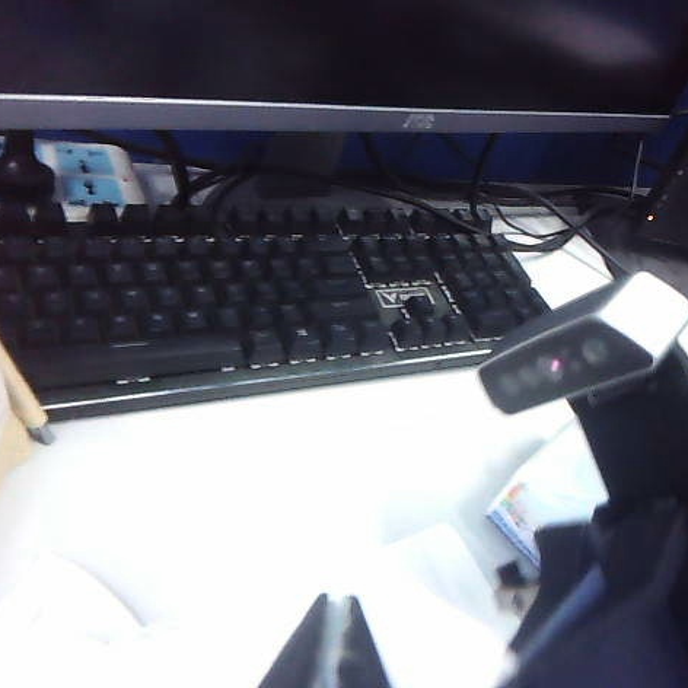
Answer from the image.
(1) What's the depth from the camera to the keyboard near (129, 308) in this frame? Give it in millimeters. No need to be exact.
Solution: about 364 mm
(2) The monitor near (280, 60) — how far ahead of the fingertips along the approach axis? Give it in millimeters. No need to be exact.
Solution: about 305 mm
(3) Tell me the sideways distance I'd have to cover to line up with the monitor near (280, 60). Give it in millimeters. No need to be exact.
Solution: left 56 mm
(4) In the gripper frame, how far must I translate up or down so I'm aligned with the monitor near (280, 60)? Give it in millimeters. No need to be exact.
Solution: up 39 mm
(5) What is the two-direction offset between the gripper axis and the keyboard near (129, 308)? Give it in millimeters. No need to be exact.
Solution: left 143 mm, down 82 mm
